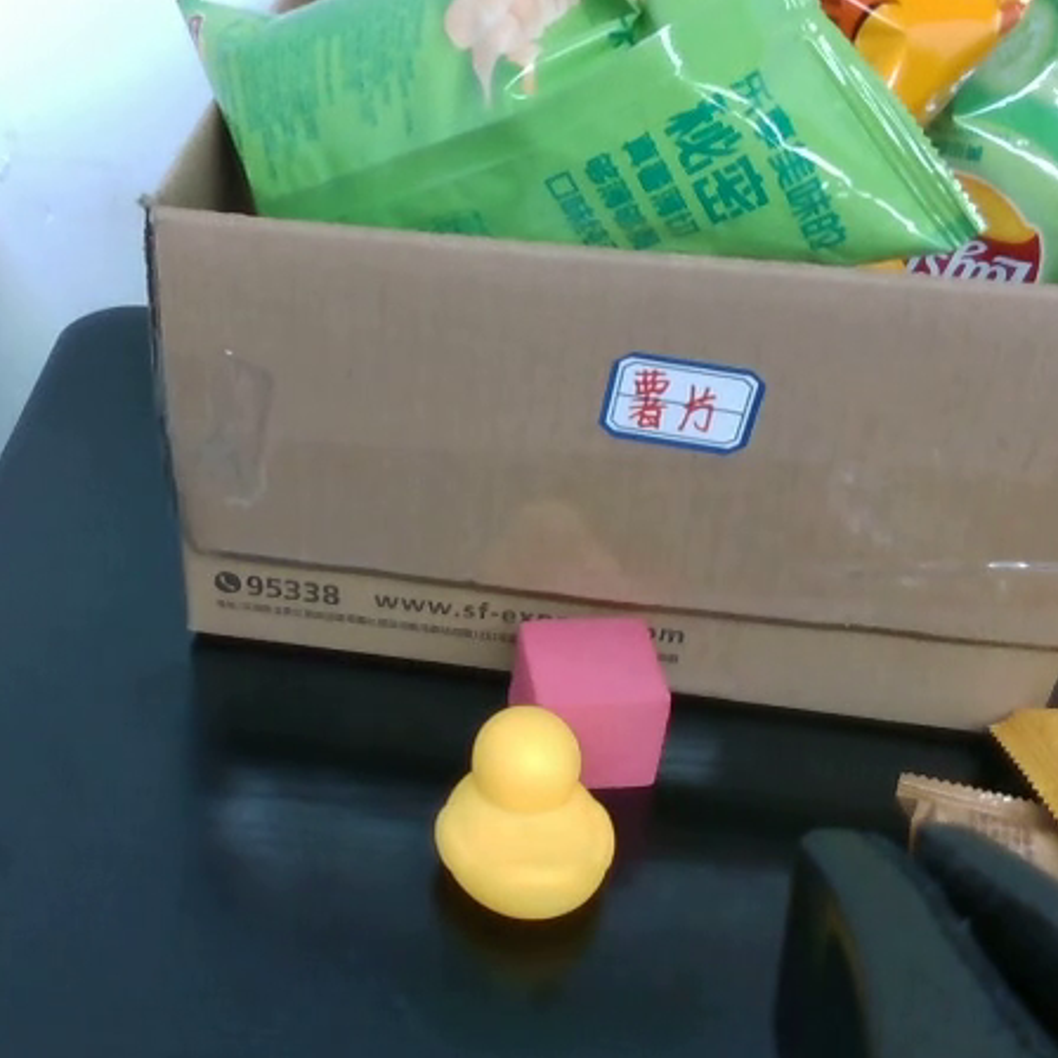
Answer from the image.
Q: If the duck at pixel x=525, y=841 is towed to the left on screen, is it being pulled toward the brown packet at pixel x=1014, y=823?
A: no
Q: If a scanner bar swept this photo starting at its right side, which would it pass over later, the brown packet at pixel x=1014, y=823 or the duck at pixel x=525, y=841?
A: the duck
